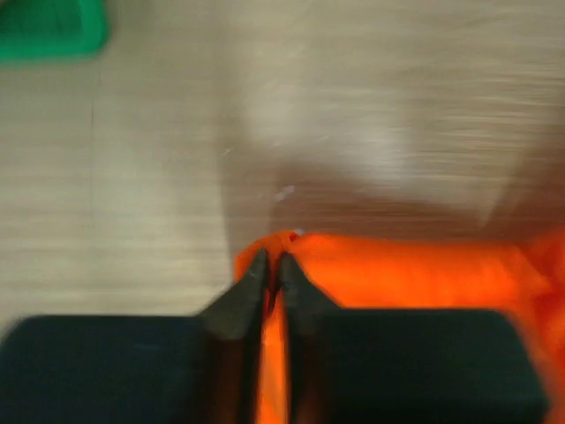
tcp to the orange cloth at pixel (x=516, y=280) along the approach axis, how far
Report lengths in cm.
Approx. 7.0 cm.
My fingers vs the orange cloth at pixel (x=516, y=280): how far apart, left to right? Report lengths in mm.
Looks like 218 mm to the right.
